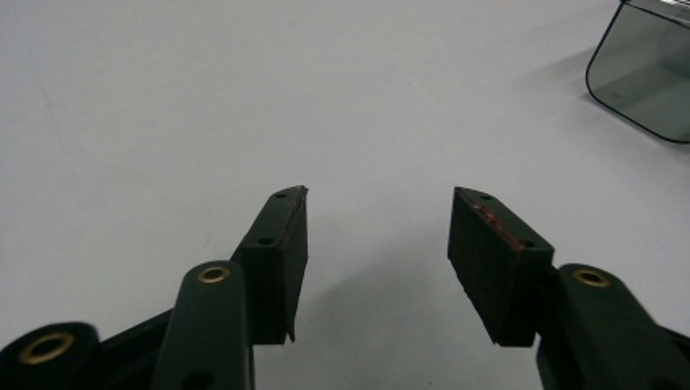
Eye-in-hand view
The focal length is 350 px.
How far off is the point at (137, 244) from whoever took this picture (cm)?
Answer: 14.4 cm.
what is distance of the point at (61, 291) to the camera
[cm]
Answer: 12.8 cm.
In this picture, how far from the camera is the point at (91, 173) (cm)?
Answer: 17.0 cm.
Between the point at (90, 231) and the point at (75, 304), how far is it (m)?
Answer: 0.034 m.
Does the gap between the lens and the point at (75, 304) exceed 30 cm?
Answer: Nope.
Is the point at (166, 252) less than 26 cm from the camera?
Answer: Yep.
